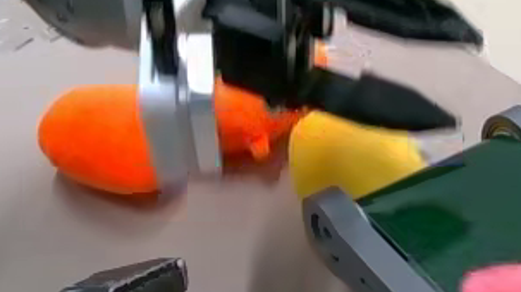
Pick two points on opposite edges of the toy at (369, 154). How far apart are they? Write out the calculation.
Real span ≈ 6.9 cm
Opposite edges: (289, 154), (420, 154)
Apparent span = 420 − 289 = 131 px
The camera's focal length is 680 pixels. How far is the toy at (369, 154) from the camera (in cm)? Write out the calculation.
Distance from the camera = focal length × real span ÷ apparent span = 680 × 6.9 ÷ 131 = 35.8 cm
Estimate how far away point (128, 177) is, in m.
0.367
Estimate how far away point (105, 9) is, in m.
0.263
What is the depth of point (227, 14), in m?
0.257
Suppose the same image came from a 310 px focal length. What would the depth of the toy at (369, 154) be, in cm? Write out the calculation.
Distance from the camera = focal length × real span ÷ apparent span = 310 × 6.9 ÷ 131 = 16.3 cm
